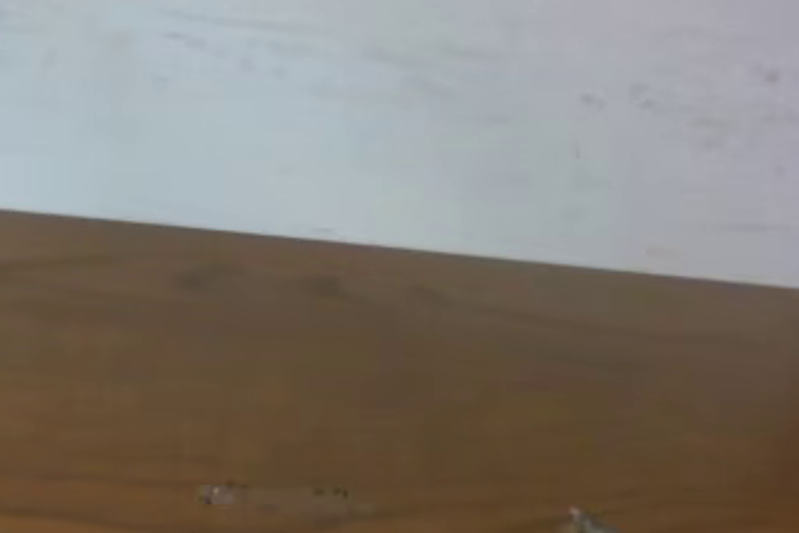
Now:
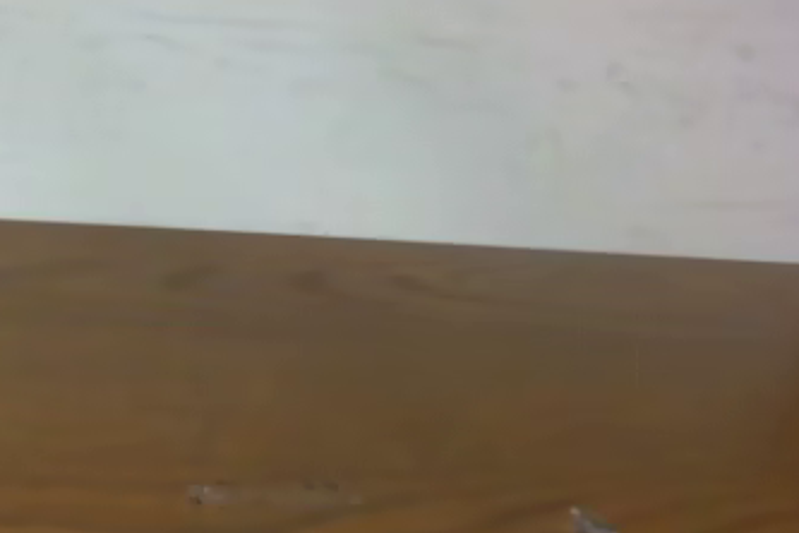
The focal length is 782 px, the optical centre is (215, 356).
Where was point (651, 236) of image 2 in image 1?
[667, 256]
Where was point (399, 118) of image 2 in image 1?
[421, 128]
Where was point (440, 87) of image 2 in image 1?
[463, 98]
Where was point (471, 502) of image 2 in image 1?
[480, 515]
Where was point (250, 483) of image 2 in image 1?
[260, 486]
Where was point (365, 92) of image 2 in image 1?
[388, 100]
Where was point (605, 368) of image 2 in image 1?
[618, 387]
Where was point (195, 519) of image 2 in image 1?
[204, 520]
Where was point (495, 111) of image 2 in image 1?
[517, 125]
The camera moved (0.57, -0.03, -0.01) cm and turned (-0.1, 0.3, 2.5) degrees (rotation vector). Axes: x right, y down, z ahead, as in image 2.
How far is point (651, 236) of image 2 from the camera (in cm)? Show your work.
Same point in image 1: (667, 256)
Lens distortion: small
With the camera's turn undone = (667, 256) rotated by (0.1, -0.3, -2.5) degrees = (657, 235)
Shift in x = 657 - 651 = 6 px, too small to triangulate
Depth ≈ 62.4 cm
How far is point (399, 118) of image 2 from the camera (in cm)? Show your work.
Same point in image 1: (421, 128)
Lens distortion: small
With the camera's turn undone = (421, 128) rotated by (0.1, -0.3, -2.5) degrees = (407, 118)
Shift in x = 407 - 399 = 8 px, too small to triangulate
Depth ≈ 57.1 cm
